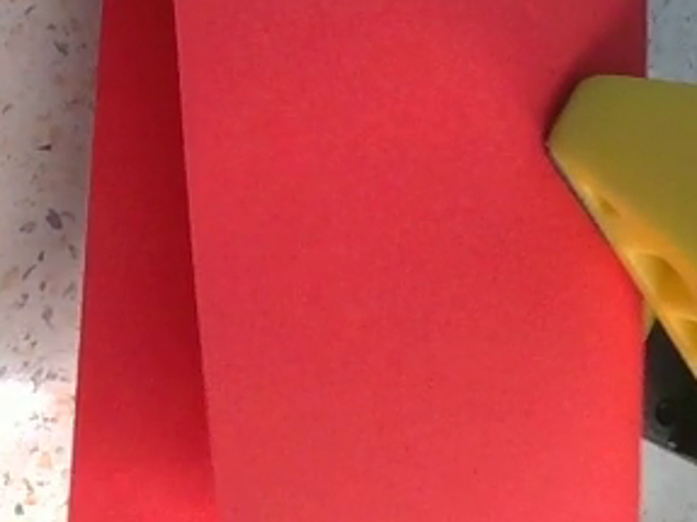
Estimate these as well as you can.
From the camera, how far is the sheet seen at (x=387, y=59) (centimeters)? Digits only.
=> 12.9
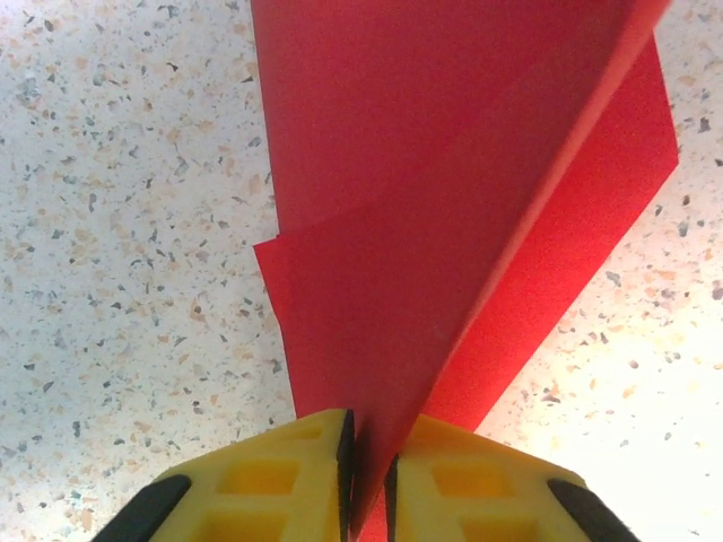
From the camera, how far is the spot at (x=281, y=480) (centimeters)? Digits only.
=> 6.8
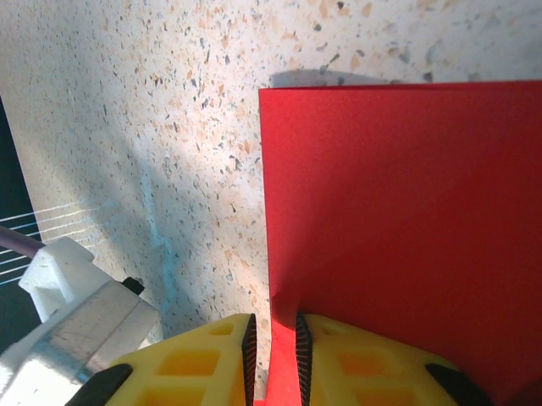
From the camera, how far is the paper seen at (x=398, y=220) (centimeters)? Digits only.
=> 6.0
